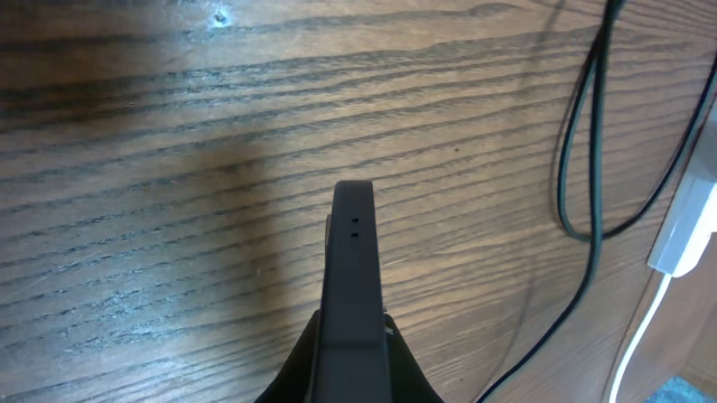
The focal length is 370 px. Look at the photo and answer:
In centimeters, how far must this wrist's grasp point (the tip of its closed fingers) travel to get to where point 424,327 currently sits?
13.0

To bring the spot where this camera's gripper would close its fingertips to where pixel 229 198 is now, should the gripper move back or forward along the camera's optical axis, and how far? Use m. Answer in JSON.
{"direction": "forward", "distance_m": 0.031}

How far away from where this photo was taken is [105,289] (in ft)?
0.381

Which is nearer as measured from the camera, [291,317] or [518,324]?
[291,317]

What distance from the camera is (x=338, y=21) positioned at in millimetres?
123

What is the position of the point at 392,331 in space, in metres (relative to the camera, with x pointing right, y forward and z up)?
(0.007, 0.080, -0.029)

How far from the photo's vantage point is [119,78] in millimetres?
99

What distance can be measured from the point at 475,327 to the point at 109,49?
242 mm

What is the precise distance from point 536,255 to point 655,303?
0.261 m

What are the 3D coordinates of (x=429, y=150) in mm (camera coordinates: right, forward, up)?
(32, 165, 23)

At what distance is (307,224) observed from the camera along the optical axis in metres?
0.146

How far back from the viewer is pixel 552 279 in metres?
0.276

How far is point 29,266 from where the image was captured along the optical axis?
0.104 meters

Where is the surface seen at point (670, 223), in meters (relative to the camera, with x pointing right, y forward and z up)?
(0.300, 0.348, -0.021)

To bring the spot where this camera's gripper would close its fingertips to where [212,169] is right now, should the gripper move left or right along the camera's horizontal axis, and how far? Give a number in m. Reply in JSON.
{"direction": "left", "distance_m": 0.048}

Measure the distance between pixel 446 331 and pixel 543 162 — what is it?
0.389 feet

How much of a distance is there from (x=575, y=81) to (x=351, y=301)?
0.197 metres

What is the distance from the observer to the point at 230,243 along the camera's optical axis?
0.434ft

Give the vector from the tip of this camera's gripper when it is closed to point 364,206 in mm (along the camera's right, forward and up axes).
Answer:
(2, 4, 32)

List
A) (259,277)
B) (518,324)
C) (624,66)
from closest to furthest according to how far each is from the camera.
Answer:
(259,277) < (624,66) < (518,324)

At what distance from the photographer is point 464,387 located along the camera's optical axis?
0.880 ft

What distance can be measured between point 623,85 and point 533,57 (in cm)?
9.6

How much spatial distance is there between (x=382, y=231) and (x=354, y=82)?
68 mm

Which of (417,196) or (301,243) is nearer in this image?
(301,243)

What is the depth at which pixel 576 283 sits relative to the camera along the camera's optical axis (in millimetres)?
302

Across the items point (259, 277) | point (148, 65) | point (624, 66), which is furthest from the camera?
point (624, 66)

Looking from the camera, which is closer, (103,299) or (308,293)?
(103,299)
